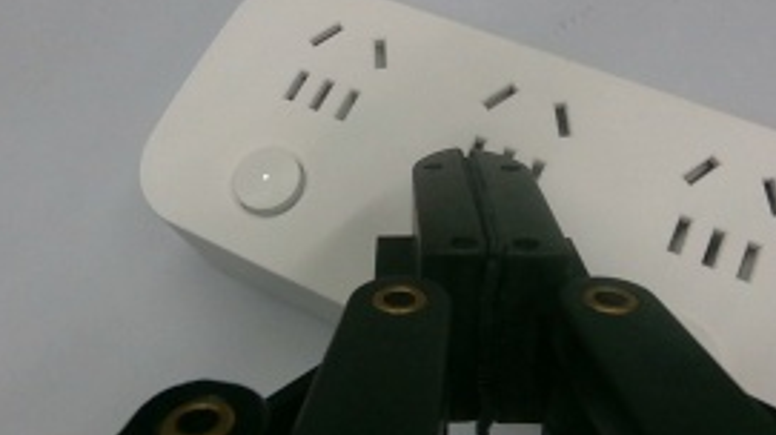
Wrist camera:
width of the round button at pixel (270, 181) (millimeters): 14
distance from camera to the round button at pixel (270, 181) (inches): 5.2
